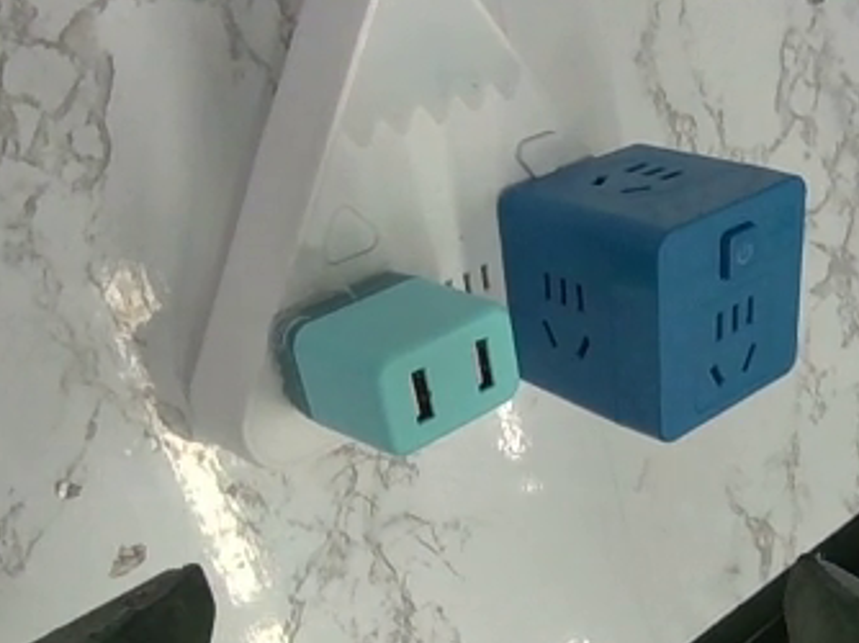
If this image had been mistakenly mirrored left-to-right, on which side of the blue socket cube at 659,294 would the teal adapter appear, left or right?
right
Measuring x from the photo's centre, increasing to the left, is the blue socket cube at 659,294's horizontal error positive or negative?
negative
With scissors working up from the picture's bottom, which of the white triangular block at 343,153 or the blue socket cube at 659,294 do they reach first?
the blue socket cube
